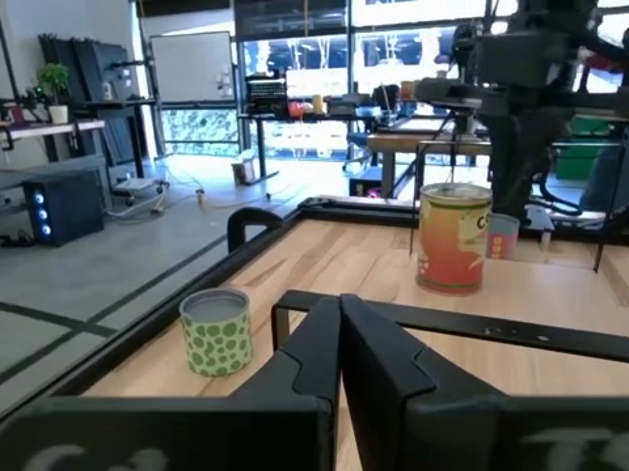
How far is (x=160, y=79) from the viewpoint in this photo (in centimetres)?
487.1

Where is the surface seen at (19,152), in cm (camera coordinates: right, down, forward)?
(-239.6, -67.5, 332.7)

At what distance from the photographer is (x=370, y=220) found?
30.87 inches

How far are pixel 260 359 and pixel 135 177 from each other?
4320 millimetres

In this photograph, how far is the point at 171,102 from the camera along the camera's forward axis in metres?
4.884

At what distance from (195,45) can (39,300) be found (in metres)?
3.509

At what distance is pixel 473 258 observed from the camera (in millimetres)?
427

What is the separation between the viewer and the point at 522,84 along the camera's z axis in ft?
1.041

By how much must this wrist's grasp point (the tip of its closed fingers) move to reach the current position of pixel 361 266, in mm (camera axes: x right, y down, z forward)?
(59, 23, 495)

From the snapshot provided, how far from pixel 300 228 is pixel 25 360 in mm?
1571

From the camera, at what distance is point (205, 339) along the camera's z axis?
368mm

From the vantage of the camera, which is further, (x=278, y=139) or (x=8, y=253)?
(x=278, y=139)

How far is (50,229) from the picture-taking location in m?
2.832

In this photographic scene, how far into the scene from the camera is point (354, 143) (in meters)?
4.102

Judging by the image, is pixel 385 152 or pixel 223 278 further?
pixel 385 152

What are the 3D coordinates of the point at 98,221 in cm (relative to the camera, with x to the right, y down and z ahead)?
(-164.9, -10.5, 317.2)

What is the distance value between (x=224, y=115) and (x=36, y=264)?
2.743 meters

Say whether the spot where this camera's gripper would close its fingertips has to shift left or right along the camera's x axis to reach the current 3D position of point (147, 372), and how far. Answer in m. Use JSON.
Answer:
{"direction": "left", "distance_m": 0.159}

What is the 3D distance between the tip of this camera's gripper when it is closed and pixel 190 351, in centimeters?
30.7

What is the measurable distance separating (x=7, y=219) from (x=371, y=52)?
3591 mm

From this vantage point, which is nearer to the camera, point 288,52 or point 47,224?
point 47,224

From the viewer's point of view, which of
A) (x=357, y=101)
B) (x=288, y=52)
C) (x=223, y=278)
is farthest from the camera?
(x=288, y=52)

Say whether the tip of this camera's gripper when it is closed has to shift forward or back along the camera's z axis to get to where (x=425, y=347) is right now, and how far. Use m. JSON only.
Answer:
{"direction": "back", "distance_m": 0.034}

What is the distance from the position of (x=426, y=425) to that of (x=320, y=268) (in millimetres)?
549

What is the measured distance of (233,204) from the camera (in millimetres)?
3760

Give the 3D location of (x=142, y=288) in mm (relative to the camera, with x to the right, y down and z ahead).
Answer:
(-949, 292, 2293)

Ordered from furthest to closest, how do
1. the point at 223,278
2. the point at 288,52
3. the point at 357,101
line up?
the point at 288,52 > the point at 357,101 > the point at 223,278
